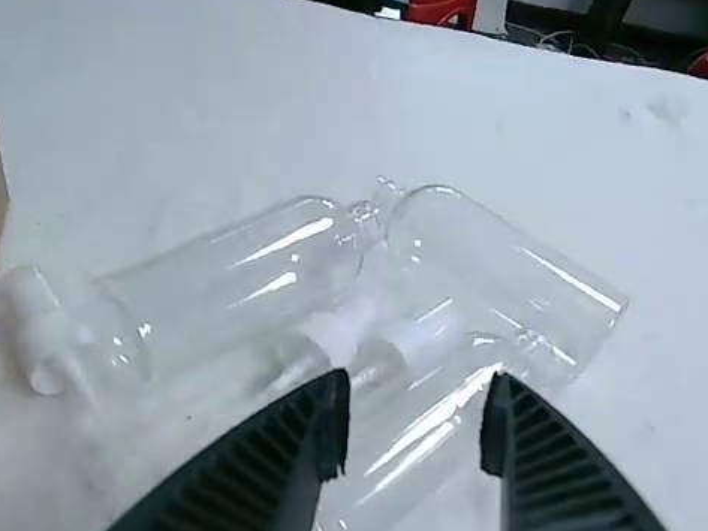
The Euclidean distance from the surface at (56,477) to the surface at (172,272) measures 90mm.
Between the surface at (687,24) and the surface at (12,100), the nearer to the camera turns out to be the surface at (12,100).
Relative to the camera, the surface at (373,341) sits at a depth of 244mm.
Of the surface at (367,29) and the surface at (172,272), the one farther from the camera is the surface at (367,29).
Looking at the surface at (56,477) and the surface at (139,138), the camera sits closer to the surface at (56,477).
